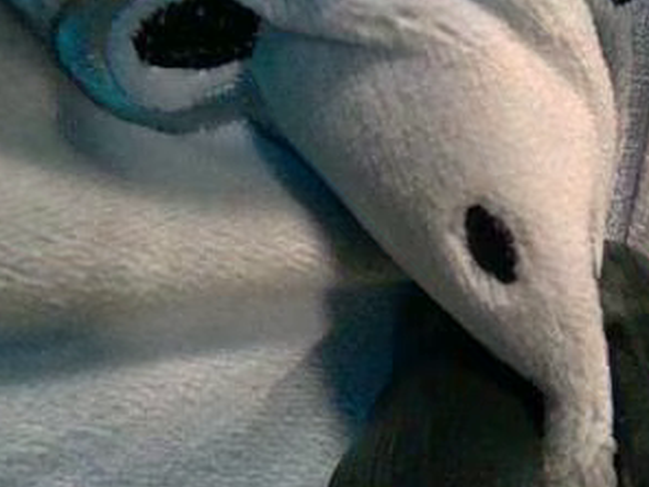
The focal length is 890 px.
Q: How far from the camera would you say the spot at <389, 196> is (centimeters)? Roughly is fine. Tell me briefly.
A: Around 7 cm.
Q: Taking depth into account, what's the distance between the spot at <128, 110> and the spot at <645, 387> (centimeters)? Roughly is fine. Tell me briefly.
A: approx 5 cm
Q: depth of the spot at <128, 110>
In centimeters, please. Roughly is fine. Tell me briefly.
A: Roughly 7 cm from the viewpoint.
